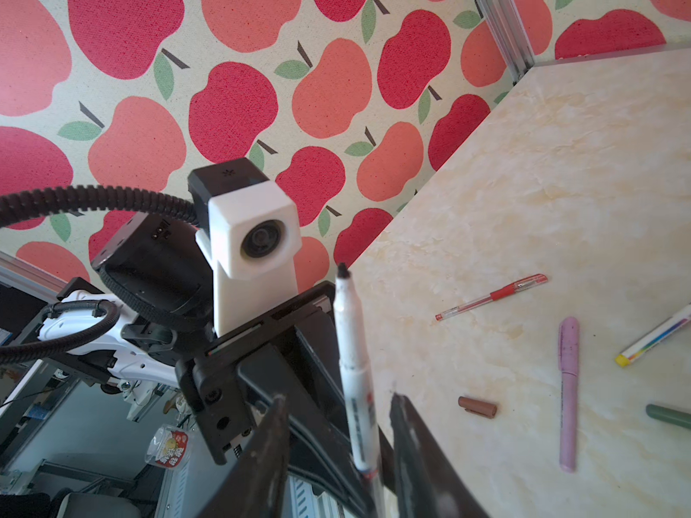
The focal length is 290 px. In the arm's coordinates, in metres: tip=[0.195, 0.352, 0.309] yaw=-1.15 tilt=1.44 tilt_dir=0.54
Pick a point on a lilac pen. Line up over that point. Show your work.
Lilac pen: pixel (568, 394)
Spot straight below the gripper: (350, 419)
Gap right in the image ≈ 0.049 m
Gap up in the image ≈ 0.099 m
Image right, in the arm's axes = (cos(yaw), sin(yaw)) = (cos(-1.15), sin(-1.15)) = (0.408, -0.913)
Image up, in the arm's axes = (-sin(yaw), cos(yaw)) = (0.913, 0.408)
Move = gap right × image right + gap up × image up = 0.049 × (0.408, -0.913) + 0.099 × (0.913, 0.408) = (0.110, -0.004) m
Target = tip + move = (0.195, 0.352) + (0.110, -0.004) = (0.305, 0.348) m
Distance to move = √(0.110² + (-0.004)²) = 0.110 m
Already lined up (within 0.02 m)? 0.110 ≥ 0.02, so no
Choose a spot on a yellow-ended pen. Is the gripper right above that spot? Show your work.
Yellow-ended pen: pixel (683, 314)
Spot straight below the gripper: (350, 419)
Gap right in the image ≈ 0.162 m
Gap up in the image ≈ 0.126 m
Image right, in the arm's axes = (cos(yaw), sin(yaw)) = (cos(-1.15), sin(-1.15)) = (0.408, -0.913)
Image up, in the arm's axes = (-sin(yaw), cos(yaw)) = (0.913, 0.408)
Move = gap right × image right + gap up × image up = 0.162 × (0.408, -0.913) + 0.126 × (0.913, 0.408) = (0.181, -0.096) m
Target = tip + move = (0.195, 0.352) + (0.181, -0.096) = (0.376, 0.256) m
Distance to move = √(0.181² + (-0.096)²) = 0.205 m
Lined up (within 0.02 m)? 0.205 ≥ 0.02, so no
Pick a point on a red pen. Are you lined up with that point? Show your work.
Red pen: pixel (492, 298)
Spot straight below the gripper: (350, 419)
Gap right in the image ≈ 0.031 m
Gap up in the image ≈ 0.228 m
Image right, in the arm's axes = (cos(yaw), sin(yaw)) = (cos(-1.15), sin(-1.15)) = (0.408, -0.913)
Image up, in the arm's axes = (-sin(yaw), cos(yaw)) = (0.913, 0.408)
Move = gap right × image right + gap up × image up = 0.031 × (0.408, -0.913) + 0.228 × (0.913, 0.408) = (0.221, 0.065) m
Target = tip + move = (0.195, 0.352) + (0.221, 0.065) = (0.416, 0.417) m
Distance to move = √(0.221² + 0.065²) = 0.230 m
Lined up (within 0.02 m)? 0.230 ≥ 0.02, so no
